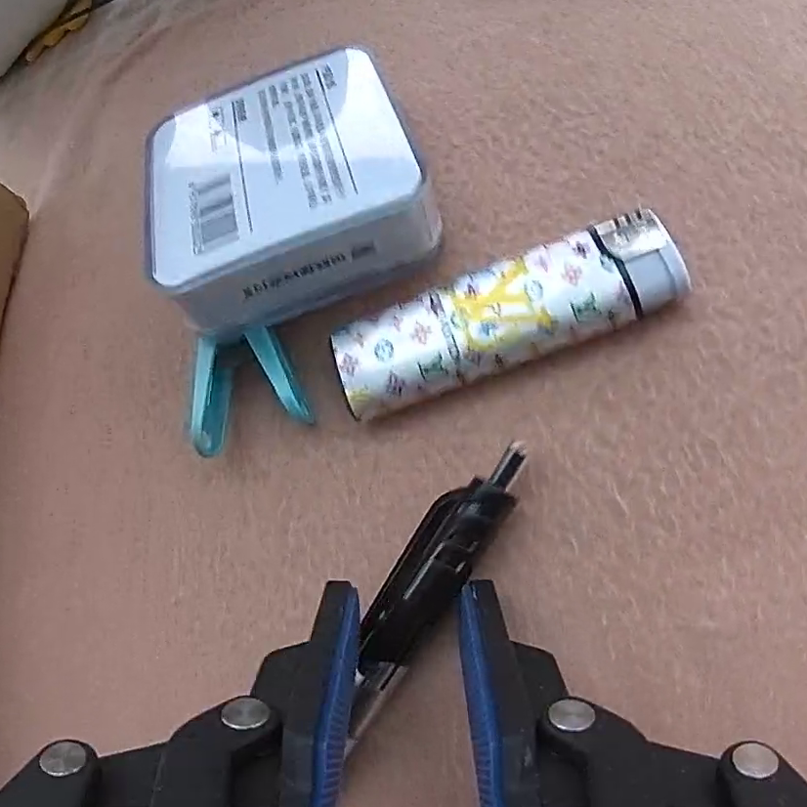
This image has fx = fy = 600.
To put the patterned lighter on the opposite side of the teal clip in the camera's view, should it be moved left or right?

Left

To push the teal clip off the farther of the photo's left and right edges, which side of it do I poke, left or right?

Left

